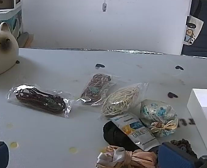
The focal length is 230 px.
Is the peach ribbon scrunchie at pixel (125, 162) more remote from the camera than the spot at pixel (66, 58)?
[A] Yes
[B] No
B
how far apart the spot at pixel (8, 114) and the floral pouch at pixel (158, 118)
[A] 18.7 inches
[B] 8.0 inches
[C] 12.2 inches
C
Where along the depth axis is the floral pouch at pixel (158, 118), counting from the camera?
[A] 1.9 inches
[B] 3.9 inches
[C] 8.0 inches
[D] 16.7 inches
D
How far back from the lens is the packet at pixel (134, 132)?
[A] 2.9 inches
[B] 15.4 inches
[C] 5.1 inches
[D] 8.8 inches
B
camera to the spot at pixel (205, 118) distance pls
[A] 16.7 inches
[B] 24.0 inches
A
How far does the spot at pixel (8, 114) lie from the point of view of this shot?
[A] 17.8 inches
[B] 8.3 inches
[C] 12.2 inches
A
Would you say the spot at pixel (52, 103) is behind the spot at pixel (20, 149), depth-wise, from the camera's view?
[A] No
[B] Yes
B
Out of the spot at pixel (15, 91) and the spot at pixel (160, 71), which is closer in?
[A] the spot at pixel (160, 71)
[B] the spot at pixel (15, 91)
B
